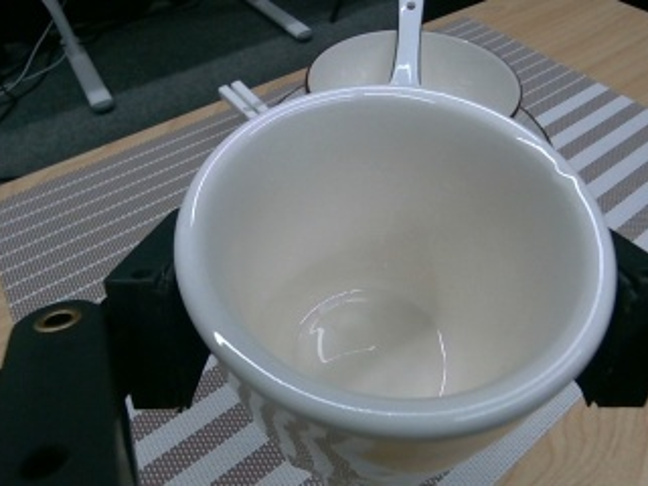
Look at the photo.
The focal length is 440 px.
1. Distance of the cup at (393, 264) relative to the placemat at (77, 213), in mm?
roughly 239 millimeters
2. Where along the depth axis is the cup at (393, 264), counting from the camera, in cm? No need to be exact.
roughly 13 centimeters
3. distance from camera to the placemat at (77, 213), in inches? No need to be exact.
roughly 11 inches
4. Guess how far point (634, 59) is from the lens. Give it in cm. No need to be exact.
roughly 38 centimeters
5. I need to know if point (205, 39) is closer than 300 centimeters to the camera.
yep
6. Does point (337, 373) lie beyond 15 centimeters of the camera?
nope
